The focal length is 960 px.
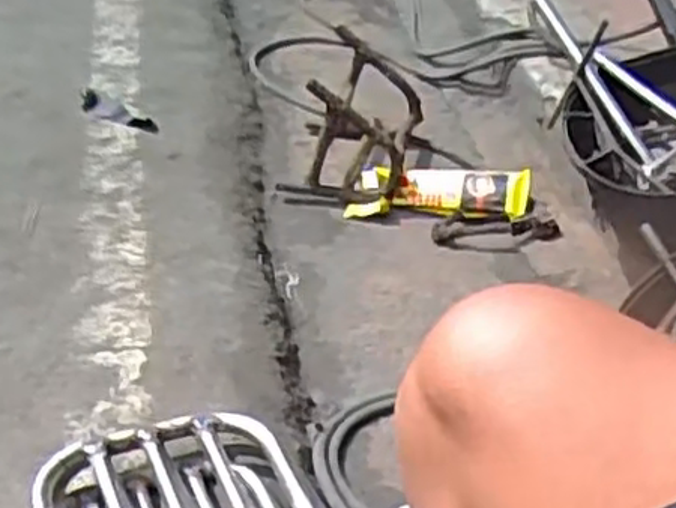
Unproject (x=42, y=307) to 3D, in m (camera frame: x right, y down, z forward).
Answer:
(-0.378, 0.073, 1.284)

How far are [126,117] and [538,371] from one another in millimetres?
1426

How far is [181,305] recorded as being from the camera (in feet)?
4.261

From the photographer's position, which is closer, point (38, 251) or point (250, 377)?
point (250, 377)

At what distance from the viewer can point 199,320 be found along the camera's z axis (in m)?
1.262

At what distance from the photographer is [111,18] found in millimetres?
2160

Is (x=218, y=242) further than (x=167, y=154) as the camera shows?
No

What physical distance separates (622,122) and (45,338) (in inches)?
32.14

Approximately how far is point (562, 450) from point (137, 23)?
6.239 feet

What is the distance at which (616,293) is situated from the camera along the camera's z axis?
136.5 cm

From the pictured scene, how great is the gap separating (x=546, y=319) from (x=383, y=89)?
4.526 ft

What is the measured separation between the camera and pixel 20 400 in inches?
44.48

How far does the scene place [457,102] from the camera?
1.921 metres

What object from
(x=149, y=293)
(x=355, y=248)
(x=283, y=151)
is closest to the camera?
(x=149, y=293)

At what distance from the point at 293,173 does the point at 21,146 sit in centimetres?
44.6

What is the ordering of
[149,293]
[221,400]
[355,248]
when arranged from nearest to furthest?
[221,400], [149,293], [355,248]

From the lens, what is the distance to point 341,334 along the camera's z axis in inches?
52.66

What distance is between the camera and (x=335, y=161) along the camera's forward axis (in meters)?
1.784

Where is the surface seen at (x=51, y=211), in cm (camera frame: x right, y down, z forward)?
(-41.9, -5.7, 149.2)

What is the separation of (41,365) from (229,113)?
809 mm

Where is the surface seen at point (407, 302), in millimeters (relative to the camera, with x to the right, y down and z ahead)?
(104, 73, 1412)

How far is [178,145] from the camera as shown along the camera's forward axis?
1.713 m

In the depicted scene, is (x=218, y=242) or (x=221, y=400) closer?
(x=221, y=400)
